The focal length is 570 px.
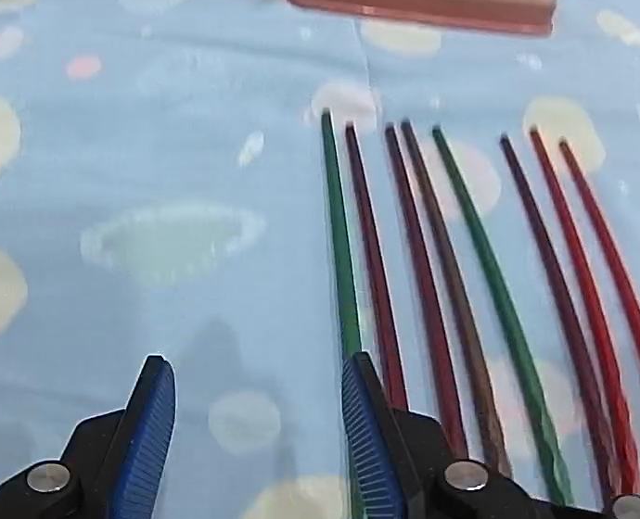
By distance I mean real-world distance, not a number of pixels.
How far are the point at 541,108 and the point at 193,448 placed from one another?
0.834 feet

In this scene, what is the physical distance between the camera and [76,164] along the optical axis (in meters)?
0.241

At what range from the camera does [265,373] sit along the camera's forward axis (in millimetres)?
201

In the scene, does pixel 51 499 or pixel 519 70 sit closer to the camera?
pixel 51 499

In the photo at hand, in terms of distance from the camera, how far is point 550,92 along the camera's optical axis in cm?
31.1

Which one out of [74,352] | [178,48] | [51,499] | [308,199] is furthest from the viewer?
[178,48]

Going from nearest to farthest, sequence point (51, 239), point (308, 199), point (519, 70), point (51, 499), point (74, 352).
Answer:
1. point (51, 499)
2. point (74, 352)
3. point (51, 239)
4. point (308, 199)
5. point (519, 70)

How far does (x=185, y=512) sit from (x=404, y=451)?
112 mm

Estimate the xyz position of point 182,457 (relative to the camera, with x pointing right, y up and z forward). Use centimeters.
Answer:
(-4.5, -6.7, 18.0)

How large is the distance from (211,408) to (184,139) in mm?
129

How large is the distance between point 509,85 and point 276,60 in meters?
0.135

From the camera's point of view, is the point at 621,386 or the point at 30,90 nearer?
the point at 621,386

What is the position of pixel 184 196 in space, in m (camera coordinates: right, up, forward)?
(-0.058, 0.027, 0.239)

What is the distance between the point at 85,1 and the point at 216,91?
128 millimetres

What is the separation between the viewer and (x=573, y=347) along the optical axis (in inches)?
8.69

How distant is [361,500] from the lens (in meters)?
0.180

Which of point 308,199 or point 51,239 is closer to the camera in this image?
point 51,239

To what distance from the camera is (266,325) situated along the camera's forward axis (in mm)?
211

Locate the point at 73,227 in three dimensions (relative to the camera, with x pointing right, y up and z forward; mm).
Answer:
(-103, 13, 223)

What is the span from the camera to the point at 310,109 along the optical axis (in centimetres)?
27.7

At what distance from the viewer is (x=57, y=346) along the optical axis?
194 mm

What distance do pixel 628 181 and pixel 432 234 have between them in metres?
0.131

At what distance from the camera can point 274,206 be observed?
0.794ft
